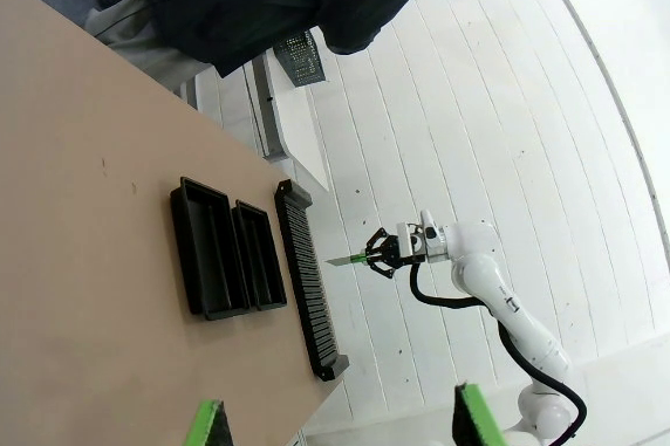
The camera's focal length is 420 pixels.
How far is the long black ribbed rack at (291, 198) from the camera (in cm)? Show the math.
True size ≈ 47.1 cm
Edges: (287, 180), (333, 379)
Apparent size = √((333 - 287)² + (379 - 180)²) = 204 px
Distance = focal length · true size / apparent size = 420 · 47.1 / 204 = 97.0 cm
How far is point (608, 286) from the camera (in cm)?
188.3
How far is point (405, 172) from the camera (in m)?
2.132
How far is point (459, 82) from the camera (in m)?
2.110
